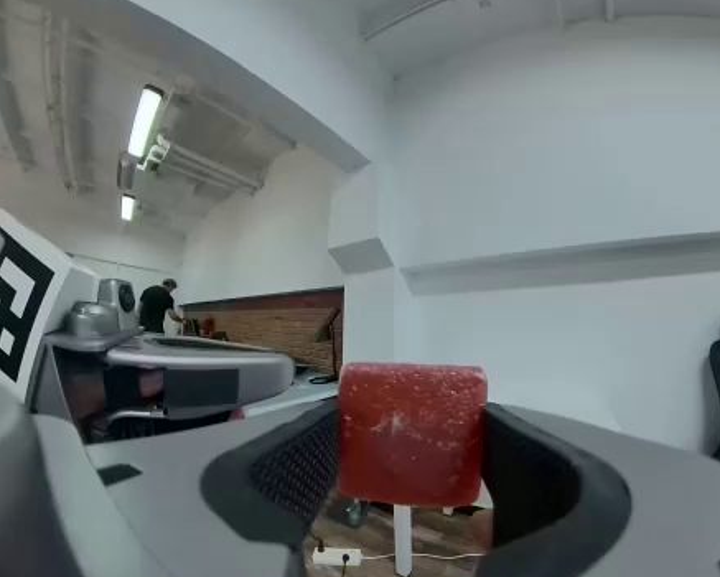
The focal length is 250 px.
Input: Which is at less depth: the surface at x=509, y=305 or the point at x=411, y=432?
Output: The nearer one is the point at x=411, y=432.
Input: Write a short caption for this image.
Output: Red block held in a gripper
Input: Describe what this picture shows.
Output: A gripper with black fingers holds a worn red block in a white-walled room, with a person in dark clothing standing in the background.
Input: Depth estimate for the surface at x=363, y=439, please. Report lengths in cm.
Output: About 10.3 cm from the camera.
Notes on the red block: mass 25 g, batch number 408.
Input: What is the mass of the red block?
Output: The red block has a mass of 25 g.
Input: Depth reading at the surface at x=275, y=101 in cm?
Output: It's 102.8 cm away.
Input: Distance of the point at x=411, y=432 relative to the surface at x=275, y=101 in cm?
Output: ~139.5 cm
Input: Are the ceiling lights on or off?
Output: On
